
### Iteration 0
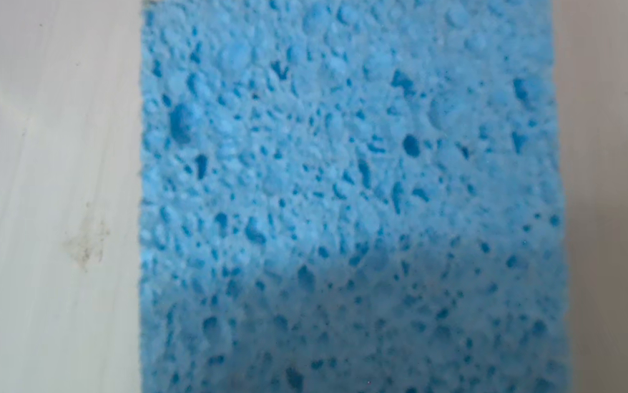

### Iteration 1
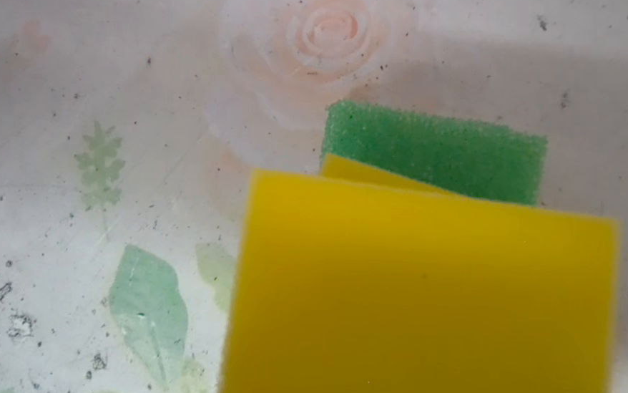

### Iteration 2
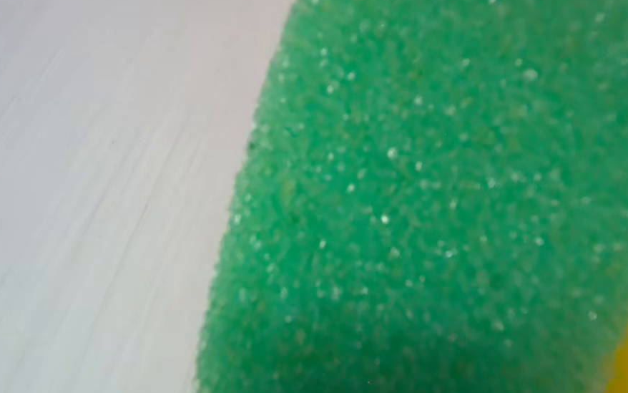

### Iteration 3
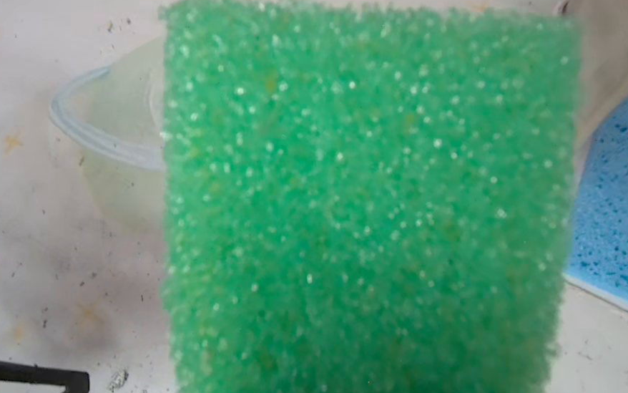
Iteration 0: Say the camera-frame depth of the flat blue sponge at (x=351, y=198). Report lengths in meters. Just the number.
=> 0.078
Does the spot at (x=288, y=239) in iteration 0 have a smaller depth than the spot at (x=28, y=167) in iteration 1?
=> yep
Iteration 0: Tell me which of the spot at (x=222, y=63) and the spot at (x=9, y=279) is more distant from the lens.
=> spot at (x=9, y=279)
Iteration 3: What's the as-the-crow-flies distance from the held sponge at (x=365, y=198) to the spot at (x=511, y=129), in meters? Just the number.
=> 0.026
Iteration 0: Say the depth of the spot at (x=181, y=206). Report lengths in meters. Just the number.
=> 0.082
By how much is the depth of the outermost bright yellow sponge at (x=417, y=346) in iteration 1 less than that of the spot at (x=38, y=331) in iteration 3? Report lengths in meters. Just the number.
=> 0.346
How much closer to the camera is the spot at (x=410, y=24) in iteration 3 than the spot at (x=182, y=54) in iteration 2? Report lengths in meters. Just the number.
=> 0.115
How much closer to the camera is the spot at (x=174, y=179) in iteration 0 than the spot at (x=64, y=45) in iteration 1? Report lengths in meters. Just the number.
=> 0.141
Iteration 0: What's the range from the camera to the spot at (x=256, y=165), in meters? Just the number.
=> 0.081
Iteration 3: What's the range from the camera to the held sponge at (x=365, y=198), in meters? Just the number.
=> 0.078
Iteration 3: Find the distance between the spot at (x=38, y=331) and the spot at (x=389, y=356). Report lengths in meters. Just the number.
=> 0.436
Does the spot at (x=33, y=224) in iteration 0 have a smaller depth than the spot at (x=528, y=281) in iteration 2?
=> nope
